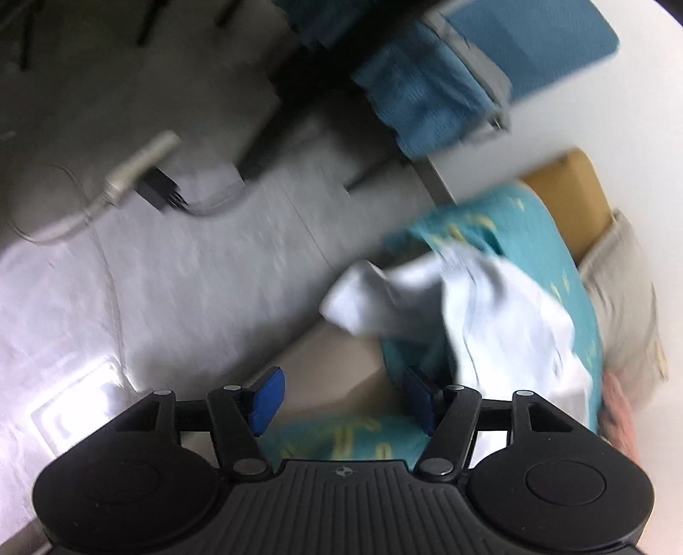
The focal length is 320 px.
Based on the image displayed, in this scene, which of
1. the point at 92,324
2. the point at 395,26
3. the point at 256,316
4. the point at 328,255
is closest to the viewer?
the point at 395,26

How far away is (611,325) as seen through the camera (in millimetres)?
629

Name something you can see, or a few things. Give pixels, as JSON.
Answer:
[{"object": "shirt", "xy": [490, 299]}]

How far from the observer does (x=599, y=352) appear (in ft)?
2.071

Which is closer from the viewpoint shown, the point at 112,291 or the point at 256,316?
the point at 112,291

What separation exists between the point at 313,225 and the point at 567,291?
1.816ft

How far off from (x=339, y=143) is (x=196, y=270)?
554 millimetres

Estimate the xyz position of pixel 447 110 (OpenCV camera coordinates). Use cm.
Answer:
(20.8, -37.8, 54.1)

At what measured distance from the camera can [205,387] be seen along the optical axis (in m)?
0.456

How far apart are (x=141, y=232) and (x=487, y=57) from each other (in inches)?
37.60

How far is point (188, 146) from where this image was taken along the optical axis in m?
0.519

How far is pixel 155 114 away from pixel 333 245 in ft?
1.621

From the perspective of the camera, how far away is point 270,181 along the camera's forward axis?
63.2 cm

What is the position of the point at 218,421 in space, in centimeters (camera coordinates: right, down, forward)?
(-3.4, 3.4, 7.6)

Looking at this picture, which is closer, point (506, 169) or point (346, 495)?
point (346, 495)

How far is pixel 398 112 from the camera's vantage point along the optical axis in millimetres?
587

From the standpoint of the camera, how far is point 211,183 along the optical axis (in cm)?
53.9

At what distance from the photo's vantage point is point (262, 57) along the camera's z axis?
2.339ft
